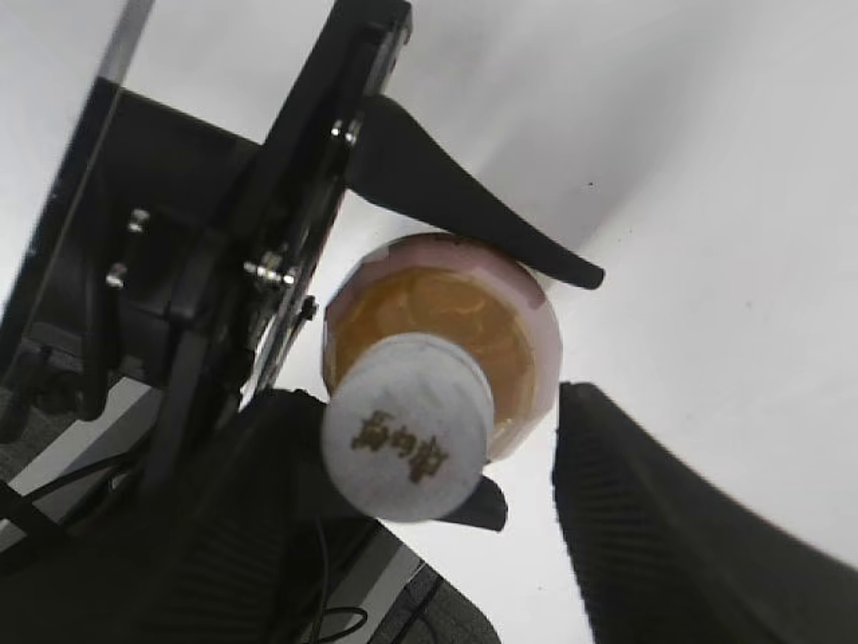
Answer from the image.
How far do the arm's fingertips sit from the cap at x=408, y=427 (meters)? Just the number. 0.019
